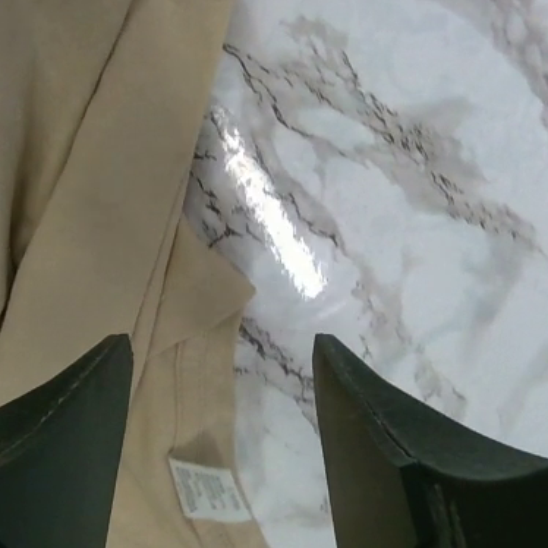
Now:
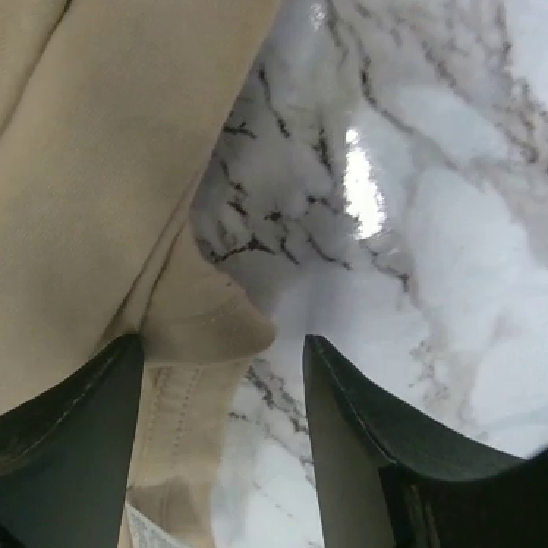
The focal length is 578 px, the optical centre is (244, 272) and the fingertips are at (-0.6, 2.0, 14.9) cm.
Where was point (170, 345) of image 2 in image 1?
[183, 317]
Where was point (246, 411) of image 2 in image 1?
[247, 364]
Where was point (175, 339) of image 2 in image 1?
[186, 312]
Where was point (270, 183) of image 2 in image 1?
[230, 188]
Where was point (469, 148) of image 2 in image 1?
[350, 141]
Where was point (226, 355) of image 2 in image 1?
[223, 319]
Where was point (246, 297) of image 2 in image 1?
[231, 270]
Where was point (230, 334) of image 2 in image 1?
[224, 301]
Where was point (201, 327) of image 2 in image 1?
[203, 299]
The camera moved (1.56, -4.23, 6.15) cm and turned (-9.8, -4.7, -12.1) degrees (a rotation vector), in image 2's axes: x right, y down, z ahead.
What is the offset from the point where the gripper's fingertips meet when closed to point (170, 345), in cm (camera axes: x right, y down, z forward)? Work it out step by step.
In image 1: (183, 317)
Lens distortion: small
Corrected for the turn = (183, 317) rotated by (9.8, 4.7, 12.1) degrees = (233, 210)
Parallax in y = 210 - 345 = -135 px
Pixels from centre = 210 - 272 = -62 px
Depth = (focal length × move down - pixels from centre × move ahead) / parallax = (578 × (-4.23) - (-62) × 6.15) / (-135) = (-2444.94 - (-381.3)) / (-135) = -2063.64 / (-135) = 15.3 cm
Right of the camera = (x - centre x) × depth / focal length = (170 - 244) × 15.3 / 578 = -2.0 cm
Down from the camera = (y - centre y) × depth / focal length = (345 - 272) × 15.3 / 578 = 1.9 cm
Offset = (right, down, depth) - fingertips = (-2.0, 1.9, 15.3) - (-0.6, 2.0, 14.9) = (-1.4, -0.1, 0.4) cm
Between the fingers? yes
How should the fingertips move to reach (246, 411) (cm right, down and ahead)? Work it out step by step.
In image 1: (247, 364)
Lens distortion: small
Corrected for the turn = (247, 364) rotated by (9.8, 4.7, 12.1) degrees = (285, 269)
Parallax in y = 269 - 411 = -142 px
Pixels from centre = 269 - 272 = -3 px
Depth = (focal length × move down - pixels from centre × move ahead) / parallax = (578 × (-4.23) - (-3) × 6.15) / (-142) = (-2444.94 - (-18.45)) / (-142) = -2426.49 / (-142) = 17.1 cm
Right of the camera = (x - centre x) × depth / focal length = (246 - 244) × 17.1 / 578 = 0.1 cm
Down from the camera = (y - centre y) × depth / focal length = (411 - 272) × 17.1 / 578 = 4.1 cm
Offset = (right, down, depth) - fingertips = (0.1, 4.1, 17.1) - (-0.6, 2.0, 14.9) = (0.7, 2.1, 2.2) cm
Between the fingers? no
